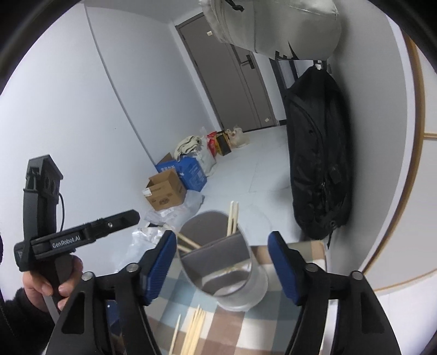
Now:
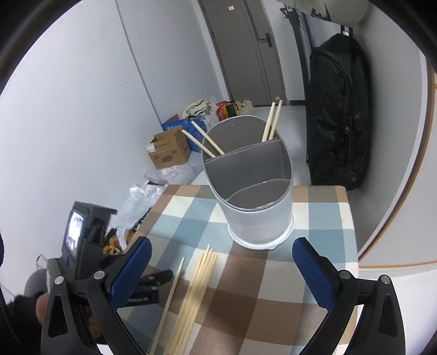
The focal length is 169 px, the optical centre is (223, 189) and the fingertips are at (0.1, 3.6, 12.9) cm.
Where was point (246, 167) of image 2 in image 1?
[216, 257]
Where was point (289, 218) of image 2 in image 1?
[261, 285]
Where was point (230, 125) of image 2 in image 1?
[199, 220]
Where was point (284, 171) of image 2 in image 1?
[249, 255]
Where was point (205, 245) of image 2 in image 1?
[196, 305]
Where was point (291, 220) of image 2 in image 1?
[264, 284]
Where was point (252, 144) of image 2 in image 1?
[218, 238]
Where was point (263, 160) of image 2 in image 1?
[229, 250]
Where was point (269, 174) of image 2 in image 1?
[238, 257]
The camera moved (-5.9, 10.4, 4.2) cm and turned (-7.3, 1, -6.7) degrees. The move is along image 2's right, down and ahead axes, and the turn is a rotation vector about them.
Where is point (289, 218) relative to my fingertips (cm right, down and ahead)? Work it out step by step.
In image 1: (261, 285)
Lens distortion: too large to triangulate
Depth by eye: about 23.4 cm
Right of the camera: about 9.7 cm
Down from the camera: about 4.4 cm
From the fingertips = (right, down, depth) - fingertips = (9.7, 4.4, 23.4) - (0.1, 3.6, 12.9) = (9.6, 0.8, 10.5) cm
Between the fingers? no
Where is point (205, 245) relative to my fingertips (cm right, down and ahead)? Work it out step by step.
In image 1: (196, 305)
Lens distortion: too large to triangulate
Depth by eye: about 28.8 cm
Right of the camera: about -3.3 cm
Down from the camera: about 10.1 cm
From the fingertips = (right, down, depth) - fingertips = (-3.3, 10.1, 28.8) - (0.1, 3.6, 12.9) = (-3.4, 6.5, 15.9) cm
Between the fingers? no
